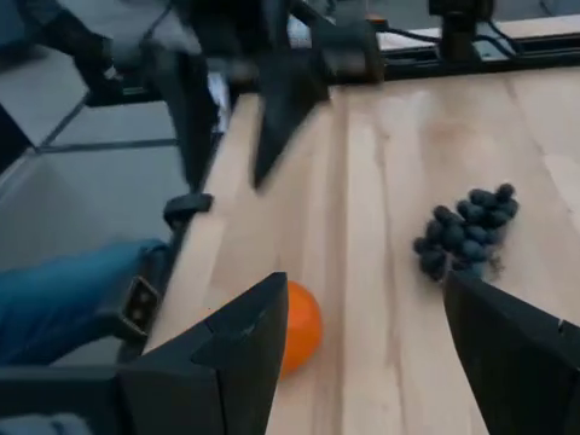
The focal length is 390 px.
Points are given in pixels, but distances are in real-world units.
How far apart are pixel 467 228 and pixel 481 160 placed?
0.154 metres

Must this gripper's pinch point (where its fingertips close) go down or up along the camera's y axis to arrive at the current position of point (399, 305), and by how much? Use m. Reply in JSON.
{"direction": "down", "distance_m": 0.060}

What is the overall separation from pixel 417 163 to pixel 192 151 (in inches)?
12.00

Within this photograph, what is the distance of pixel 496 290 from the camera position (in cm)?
8.6

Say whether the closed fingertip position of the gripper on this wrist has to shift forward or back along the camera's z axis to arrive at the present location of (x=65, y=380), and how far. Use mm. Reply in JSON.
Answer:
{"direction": "back", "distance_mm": 71}

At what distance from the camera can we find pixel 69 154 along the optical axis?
225.1 centimetres

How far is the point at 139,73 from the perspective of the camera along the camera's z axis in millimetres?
275

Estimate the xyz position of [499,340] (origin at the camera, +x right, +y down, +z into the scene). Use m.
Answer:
(0.041, 0.024, 0.073)

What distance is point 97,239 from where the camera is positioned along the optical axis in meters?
1.733

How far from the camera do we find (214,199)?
49.3cm

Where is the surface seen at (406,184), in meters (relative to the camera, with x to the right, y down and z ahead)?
(0.138, -0.039, 0.448)

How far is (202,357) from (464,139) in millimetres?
498

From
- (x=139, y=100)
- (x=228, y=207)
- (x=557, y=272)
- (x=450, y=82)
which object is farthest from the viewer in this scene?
(x=139, y=100)

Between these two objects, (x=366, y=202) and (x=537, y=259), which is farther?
(x=366, y=202)

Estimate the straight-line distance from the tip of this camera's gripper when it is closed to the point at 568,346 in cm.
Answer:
5.4

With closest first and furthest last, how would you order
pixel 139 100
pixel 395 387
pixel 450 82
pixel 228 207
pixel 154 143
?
pixel 395 387 < pixel 228 207 < pixel 450 82 < pixel 139 100 < pixel 154 143

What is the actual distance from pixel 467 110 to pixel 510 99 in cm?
6.6

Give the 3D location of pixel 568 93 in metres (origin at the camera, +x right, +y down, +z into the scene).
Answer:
(0.389, -0.174, 0.507)

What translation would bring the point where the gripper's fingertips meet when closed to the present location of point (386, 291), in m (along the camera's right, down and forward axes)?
(0.069, 0.051, 0.252)

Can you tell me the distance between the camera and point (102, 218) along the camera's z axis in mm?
1827

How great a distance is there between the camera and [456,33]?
0.564 m

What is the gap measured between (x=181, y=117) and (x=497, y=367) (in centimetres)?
23.4

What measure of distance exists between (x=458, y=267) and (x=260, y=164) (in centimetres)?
20.3

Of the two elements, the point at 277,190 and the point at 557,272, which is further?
the point at 277,190

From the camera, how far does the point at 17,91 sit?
294.5 cm

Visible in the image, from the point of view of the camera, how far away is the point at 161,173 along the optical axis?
1.978m

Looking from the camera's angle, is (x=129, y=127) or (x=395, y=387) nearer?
(x=395, y=387)
